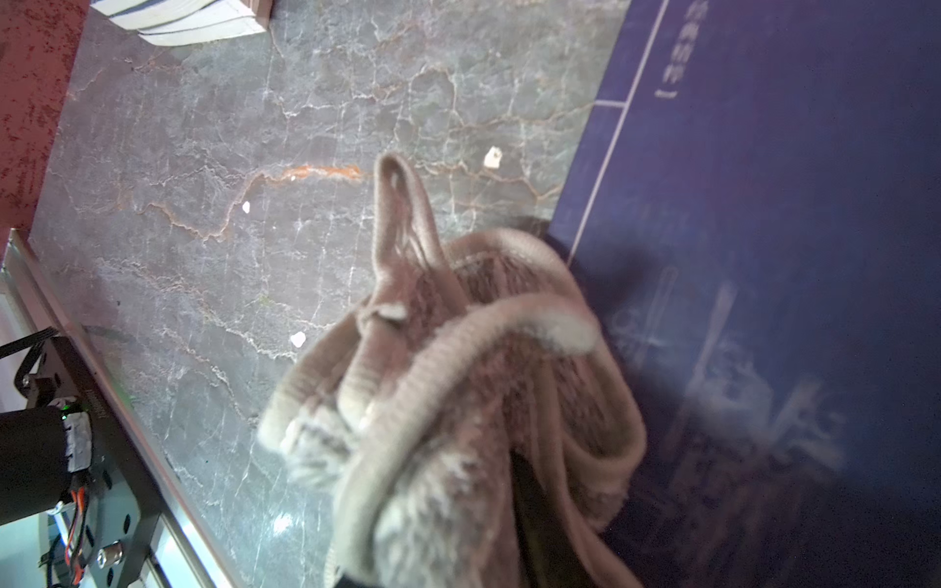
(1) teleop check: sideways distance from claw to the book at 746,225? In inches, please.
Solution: right: 2.6 inches
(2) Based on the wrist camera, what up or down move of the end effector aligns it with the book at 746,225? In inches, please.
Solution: up: 2.6 inches
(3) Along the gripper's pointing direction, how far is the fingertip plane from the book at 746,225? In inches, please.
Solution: 0.5 inches
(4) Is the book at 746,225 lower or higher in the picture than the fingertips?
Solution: higher
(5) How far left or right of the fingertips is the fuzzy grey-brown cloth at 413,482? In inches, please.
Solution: left: 0.3 inches
